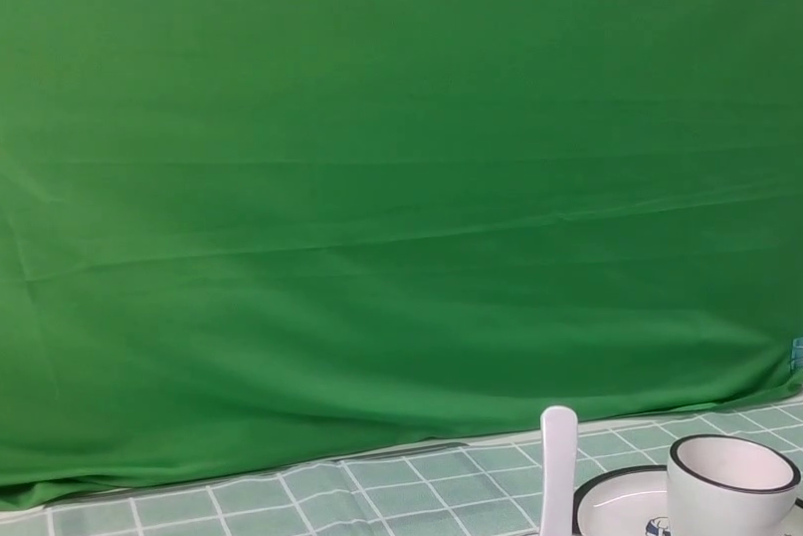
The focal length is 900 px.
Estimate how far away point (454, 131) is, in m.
0.62
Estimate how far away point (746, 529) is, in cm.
52.3
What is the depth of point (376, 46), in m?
0.57
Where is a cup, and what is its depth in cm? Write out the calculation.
Location: (729, 476)
Edge pixels: (666, 499), (779, 525)
Span in pixels = √((779 - 666)² + (525 - 499)²) = 116 px
True span ≈ 6.8 cm
Depth = focal length × true span / span in pixels = 900 × 6.8 / 116 = 52.8 cm
